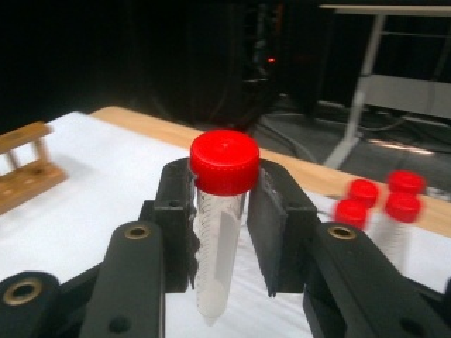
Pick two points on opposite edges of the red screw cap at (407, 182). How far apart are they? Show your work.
Physical size: about 2.3 cm
Opposite edges: (388, 182), (424, 182)
Apparent size = 424 - 388 = 36 px
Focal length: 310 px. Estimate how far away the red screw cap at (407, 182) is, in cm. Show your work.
Depth = focal length * physical size / apparent size = 310 * 2.3 / 36 = 19.8 cm
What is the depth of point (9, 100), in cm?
118.4
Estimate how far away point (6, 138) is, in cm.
39.0
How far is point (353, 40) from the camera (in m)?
1.797
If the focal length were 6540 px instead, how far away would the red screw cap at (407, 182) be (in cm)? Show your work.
Depth = focal length * physical size / apparent size = 6540 * 2.3 / 36 = 417.8 cm
